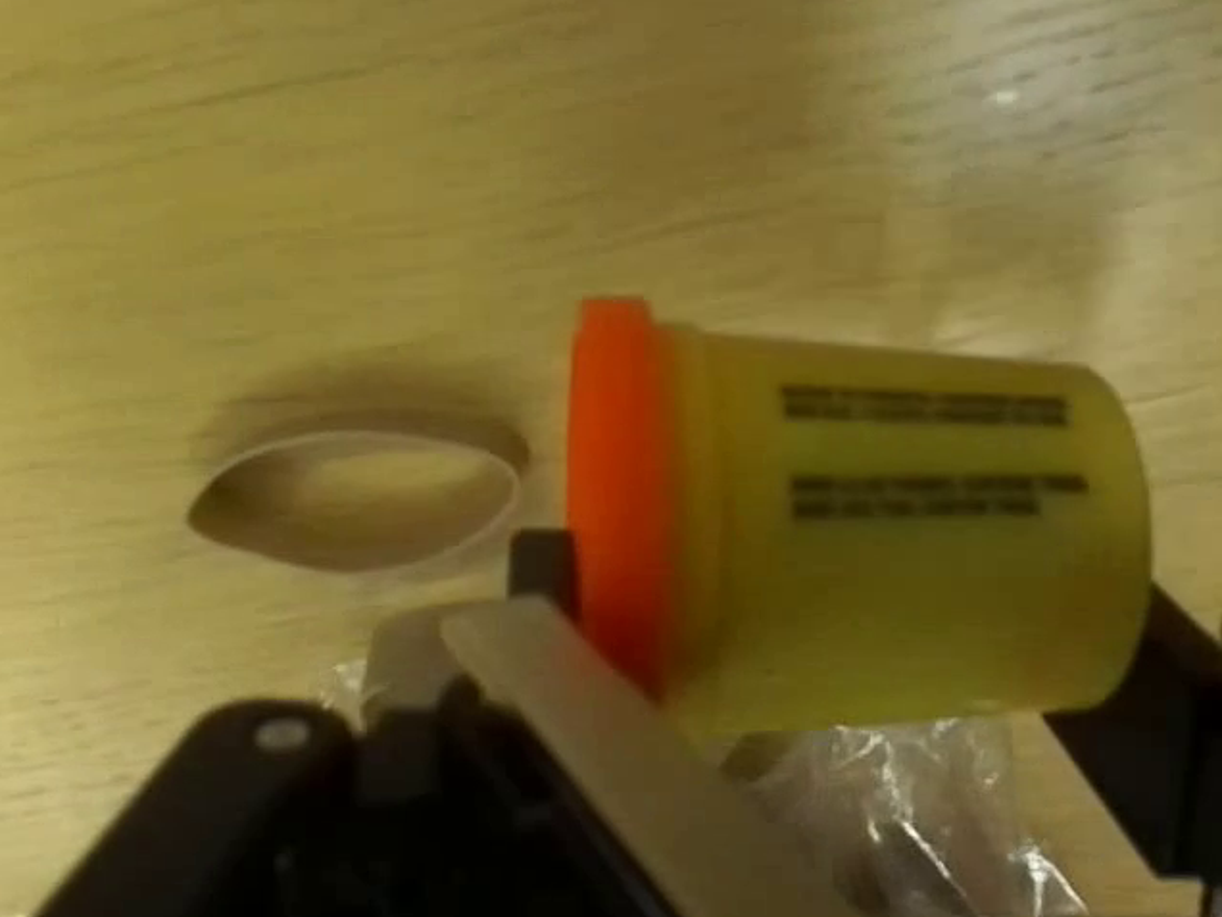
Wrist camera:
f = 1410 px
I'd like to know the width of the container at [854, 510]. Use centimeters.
Side to side, the width of the container at [854, 510] is about 3.8 centimeters.
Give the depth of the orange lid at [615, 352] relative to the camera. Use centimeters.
The distance from the camera to the orange lid at [615, 352] is 13.7 centimeters.
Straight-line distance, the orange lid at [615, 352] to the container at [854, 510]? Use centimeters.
The direct distance between the orange lid at [615, 352] and the container at [854, 510] works out to 2.7 centimeters.
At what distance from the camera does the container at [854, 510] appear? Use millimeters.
Looking through the camera, the container at [854, 510] is about 132 millimeters away.
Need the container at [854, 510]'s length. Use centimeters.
Physically, the container at [854, 510] is about 5.9 centimeters in length.
